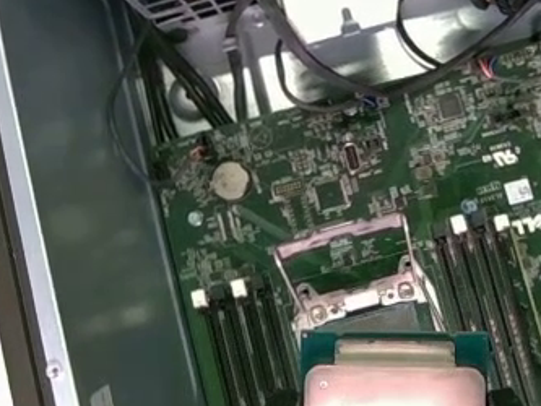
Prompt: How far from the camera would you say the cpu cover located at <356, 301> is?
Response: 33.3 centimeters.

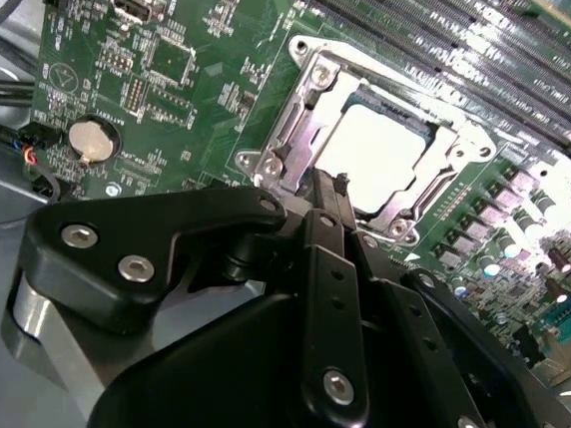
Prompt: How far from the camera would you say the spot at pixel <210, 426> is?
Response: 5.7 centimeters.

